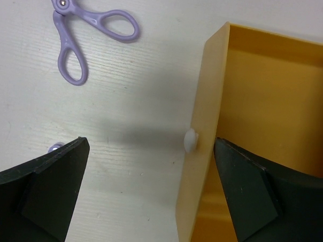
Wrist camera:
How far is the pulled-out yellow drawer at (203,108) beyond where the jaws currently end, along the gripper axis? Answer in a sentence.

The forward distance from the fingertips along the gripper's axis to the pulled-out yellow drawer at (203,108) is 3.7 centimeters.

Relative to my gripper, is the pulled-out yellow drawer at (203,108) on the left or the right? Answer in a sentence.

Measured against the claw, the pulled-out yellow drawer at (203,108) lies right.

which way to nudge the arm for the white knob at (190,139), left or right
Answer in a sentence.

With the gripper as reference, the white knob at (190,139) sits to the right.

